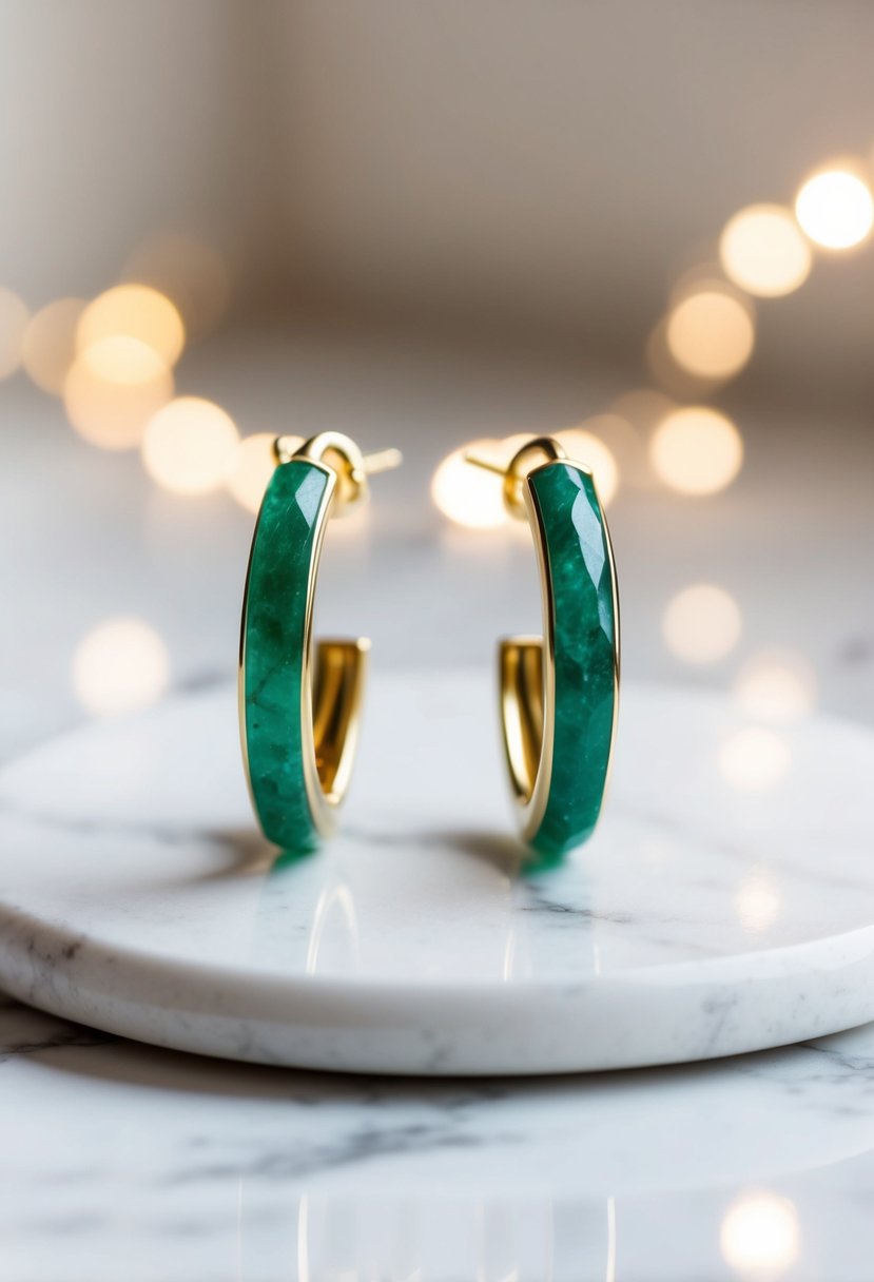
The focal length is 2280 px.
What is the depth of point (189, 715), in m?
0.168
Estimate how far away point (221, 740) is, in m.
0.165
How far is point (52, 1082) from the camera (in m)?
0.127
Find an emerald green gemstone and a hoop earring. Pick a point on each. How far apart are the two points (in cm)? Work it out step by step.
Emerald green gemstone: at (578, 654), depth ≈ 13.7 cm
Hoop earring: at (286, 655), depth ≈ 13.7 cm
Difference across the image ≈ 1.8 cm
Depth difference = 13.7 − 13.7 = 0.0 cm
Total distance = √(difference across the image² + depth difference²) = √(1.8² + 0.0²) = 1.8 cm
